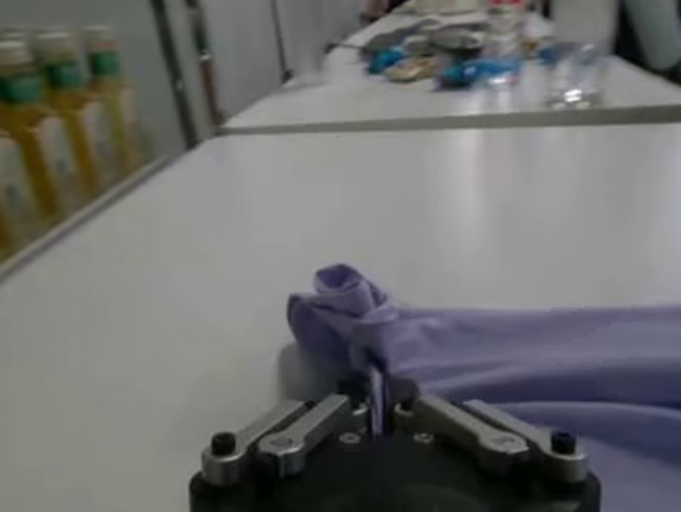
- Which would the camera see as farther away: the surface at (614, 370) or the surface at (617, 281)? Answer in JSON.
- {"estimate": "surface at (617, 281)"}
- What distance is the surface at (5, 233) from the camera at (centimeters)? Answer in JSON.
- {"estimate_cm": 51.0}
- Range to the surface at (340, 355) (centimeters)? Answer in JSON.
- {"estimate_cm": 26.2}
- The surface at (446, 273): less than 15 cm from camera? Answer in JSON.
- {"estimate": false}
